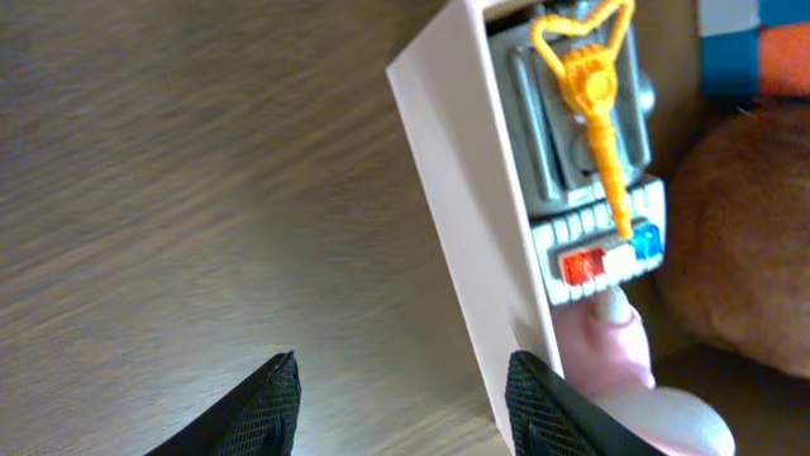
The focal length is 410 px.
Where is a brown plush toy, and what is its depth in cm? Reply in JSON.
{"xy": [757, 293], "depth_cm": 14.0}
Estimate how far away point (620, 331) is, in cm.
14.4
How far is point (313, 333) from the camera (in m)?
0.187
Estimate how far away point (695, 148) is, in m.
0.172
